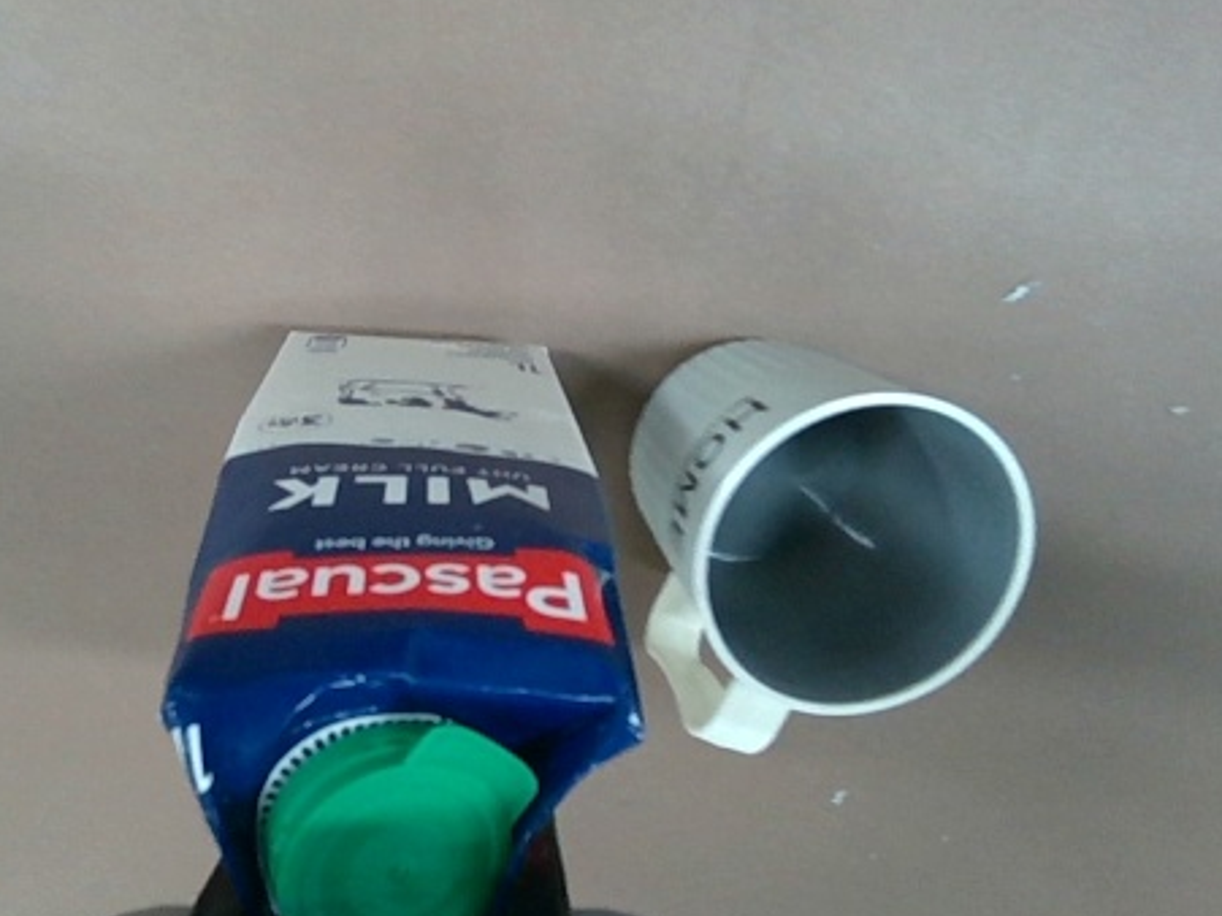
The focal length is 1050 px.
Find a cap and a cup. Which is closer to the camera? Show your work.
Cap: pixel (388, 825), depth ≈ 11.3 cm
Cup: pixel (841, 518), depth ≈ 32.8 cm
Depths: 11.3 < 32.8
Answer: cap
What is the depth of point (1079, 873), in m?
0.393
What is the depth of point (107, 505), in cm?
33.3
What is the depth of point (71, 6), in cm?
28.9
